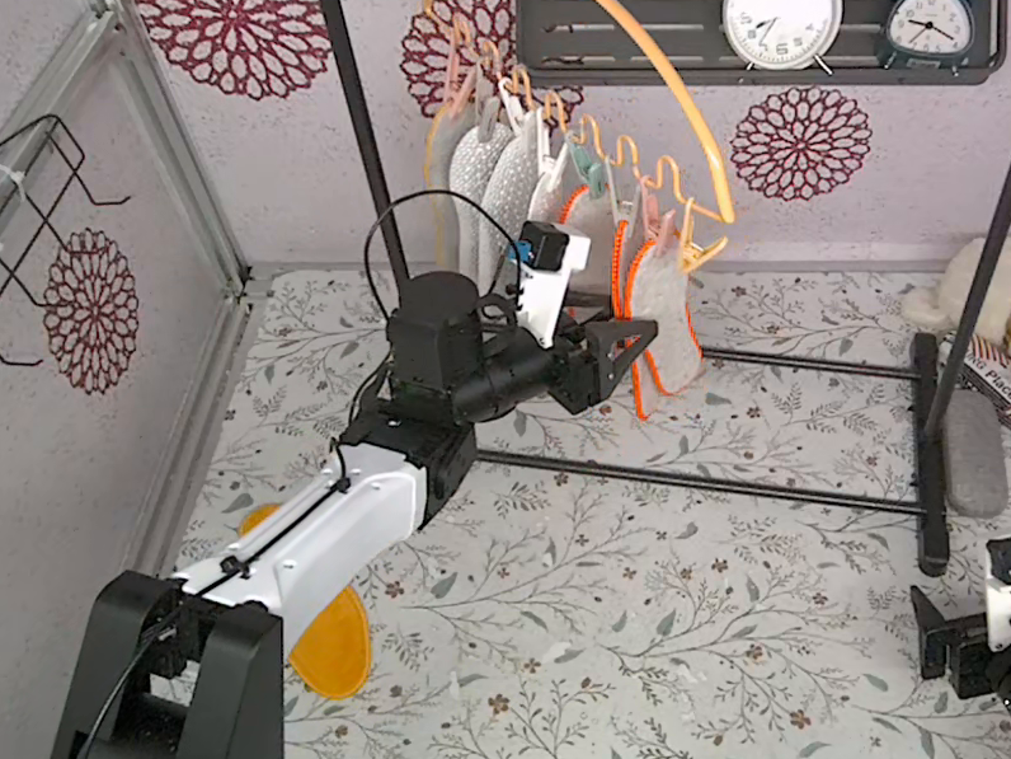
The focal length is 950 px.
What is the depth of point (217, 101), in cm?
107.5
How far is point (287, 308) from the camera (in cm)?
119.8
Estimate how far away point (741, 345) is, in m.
1.168
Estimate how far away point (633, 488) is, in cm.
102.9
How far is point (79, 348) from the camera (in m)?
0.952
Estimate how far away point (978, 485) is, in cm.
99.8
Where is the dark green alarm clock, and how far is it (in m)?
(930, 12), 0.918 m
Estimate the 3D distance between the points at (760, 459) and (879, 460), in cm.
13.3
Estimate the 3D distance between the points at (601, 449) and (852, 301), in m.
0.388
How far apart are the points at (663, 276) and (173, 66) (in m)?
0.647
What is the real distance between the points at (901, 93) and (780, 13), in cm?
26.8
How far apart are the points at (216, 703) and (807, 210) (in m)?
0.955
